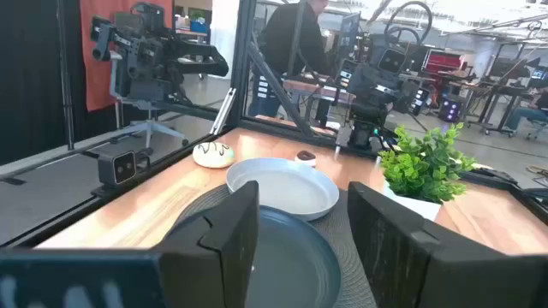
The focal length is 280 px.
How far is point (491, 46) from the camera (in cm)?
366.3
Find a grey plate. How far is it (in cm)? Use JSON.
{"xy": [297, 189], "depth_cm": 50.2}
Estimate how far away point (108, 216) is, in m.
0.365
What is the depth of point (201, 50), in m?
0.790
